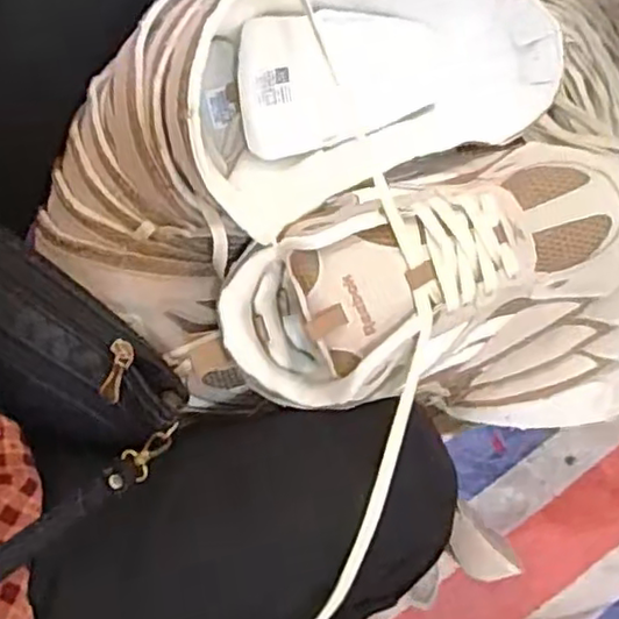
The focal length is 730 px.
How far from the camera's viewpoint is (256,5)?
0.418 m

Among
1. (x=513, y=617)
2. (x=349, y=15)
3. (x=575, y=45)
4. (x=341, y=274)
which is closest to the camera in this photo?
(x=341, y=274)

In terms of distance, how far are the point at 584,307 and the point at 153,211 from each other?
0.856 feet

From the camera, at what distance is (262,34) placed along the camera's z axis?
1.421 ft

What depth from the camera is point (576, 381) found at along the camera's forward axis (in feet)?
1.536

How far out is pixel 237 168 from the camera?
0.456 meters

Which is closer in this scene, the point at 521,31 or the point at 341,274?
the point at 341,274

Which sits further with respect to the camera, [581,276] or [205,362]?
[205,362]

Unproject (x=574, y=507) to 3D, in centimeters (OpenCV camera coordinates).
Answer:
(27.4, 20.4, 78.6)

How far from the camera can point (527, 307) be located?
0.427 m

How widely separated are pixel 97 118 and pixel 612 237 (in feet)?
1.010

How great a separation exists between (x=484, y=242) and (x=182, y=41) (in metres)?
0.199

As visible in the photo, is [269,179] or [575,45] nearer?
[269,179]

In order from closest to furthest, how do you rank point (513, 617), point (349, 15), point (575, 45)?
point (349, 15) → point (575, 45) → point (513, 617)

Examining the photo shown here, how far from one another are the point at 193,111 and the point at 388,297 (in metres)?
0.144

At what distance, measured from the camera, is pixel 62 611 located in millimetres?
425

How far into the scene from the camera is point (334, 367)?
40.3 centimetres

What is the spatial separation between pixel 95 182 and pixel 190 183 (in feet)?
0.220

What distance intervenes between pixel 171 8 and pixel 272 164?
0.111 m

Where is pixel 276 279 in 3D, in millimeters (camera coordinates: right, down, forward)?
(-20, -18, 438)

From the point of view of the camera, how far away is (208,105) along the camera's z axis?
0.467m

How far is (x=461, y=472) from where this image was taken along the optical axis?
78.6cm

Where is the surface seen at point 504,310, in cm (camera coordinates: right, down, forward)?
(11.1, 0.0, 42.2)
